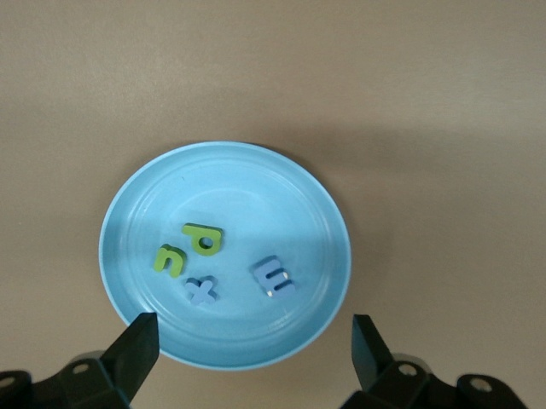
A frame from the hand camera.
To be aimed dead at the blue plate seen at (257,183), I should move in my camera view up.
